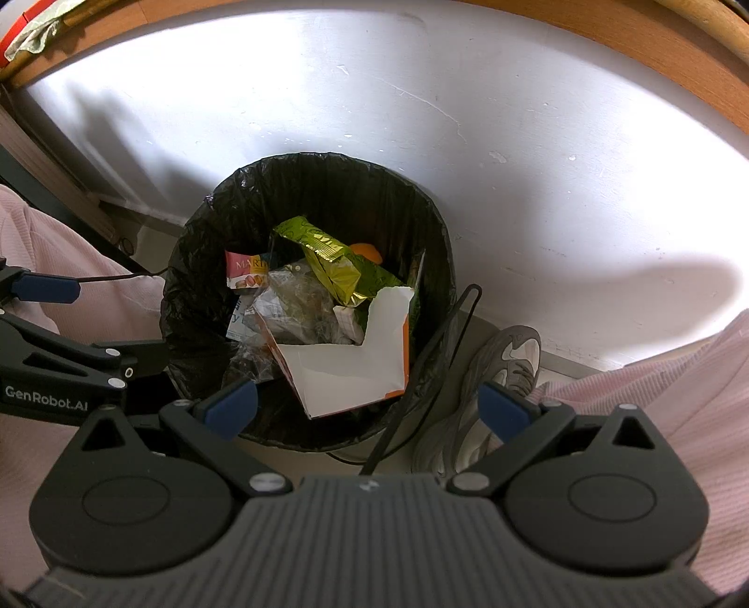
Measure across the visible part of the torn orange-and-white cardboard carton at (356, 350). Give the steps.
Actual size ~ 9.7 cm
Edge pixels: (282, 370), (408, 338)
Size in pixels = sqrt((408 - 282)**2 + (370 - 338)**2) = 130 px
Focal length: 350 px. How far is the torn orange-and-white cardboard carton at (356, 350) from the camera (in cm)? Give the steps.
Distance = focal length * actual size / size in pixels = 350 * 9.7 / 130 = 26.1 cm
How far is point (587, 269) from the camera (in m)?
0.301
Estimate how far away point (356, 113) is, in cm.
25.7
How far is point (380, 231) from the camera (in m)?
0.347
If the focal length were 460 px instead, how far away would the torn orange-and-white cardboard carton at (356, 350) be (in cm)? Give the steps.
Distance = focal length * actual size / size in pixels = 460 * 9.7 / 130 = 34.3 cm
